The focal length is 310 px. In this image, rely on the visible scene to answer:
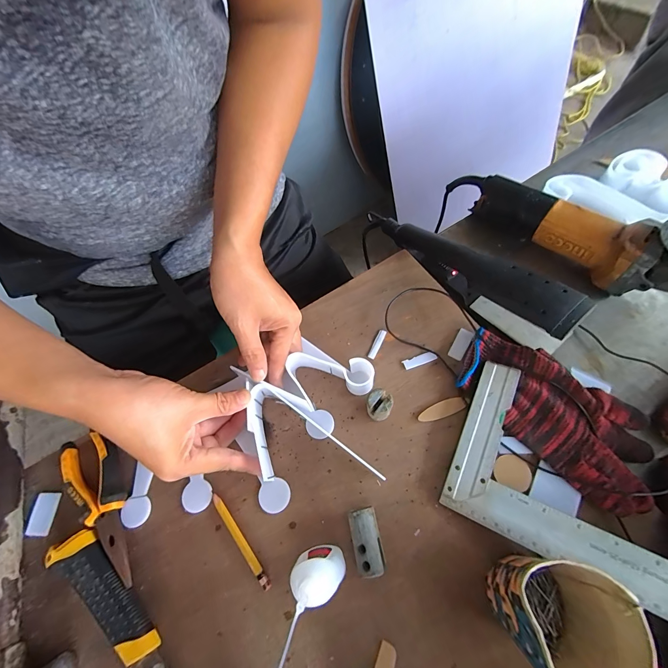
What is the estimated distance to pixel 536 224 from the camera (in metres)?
0.398

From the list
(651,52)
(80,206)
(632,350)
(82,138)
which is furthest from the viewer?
(651,52)

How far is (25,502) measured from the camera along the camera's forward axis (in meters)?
0.329

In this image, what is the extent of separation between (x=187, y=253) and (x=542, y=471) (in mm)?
462

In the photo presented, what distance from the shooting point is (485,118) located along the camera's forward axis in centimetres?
120.7

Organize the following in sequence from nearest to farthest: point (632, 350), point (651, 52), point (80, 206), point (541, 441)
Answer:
point (80, 206) → point (541, 441) → point (632, 350) → point (651, 52)

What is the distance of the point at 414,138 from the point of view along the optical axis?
1213mm

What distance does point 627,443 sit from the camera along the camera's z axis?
0.315 meters

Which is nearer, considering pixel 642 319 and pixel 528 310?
pixel 528 310

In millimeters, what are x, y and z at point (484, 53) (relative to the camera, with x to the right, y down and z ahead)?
(513, -957, 1072)

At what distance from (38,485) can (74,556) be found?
0.102 metres

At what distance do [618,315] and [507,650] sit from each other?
37.2cm

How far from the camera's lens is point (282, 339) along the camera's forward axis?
0.318m

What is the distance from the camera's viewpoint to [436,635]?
0.260 metres

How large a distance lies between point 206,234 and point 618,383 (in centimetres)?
51.9

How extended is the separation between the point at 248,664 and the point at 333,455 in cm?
17.8

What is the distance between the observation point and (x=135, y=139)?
9.19 inches

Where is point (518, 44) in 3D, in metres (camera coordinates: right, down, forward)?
(0.617, -0.966, 1.051)

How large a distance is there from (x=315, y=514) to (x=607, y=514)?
0.264 meters

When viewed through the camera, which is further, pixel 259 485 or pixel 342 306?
pixel 342 306

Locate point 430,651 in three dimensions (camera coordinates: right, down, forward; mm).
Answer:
(79, 260, 257)

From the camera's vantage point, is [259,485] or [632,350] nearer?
[259,485]

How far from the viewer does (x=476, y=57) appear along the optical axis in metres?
1.081
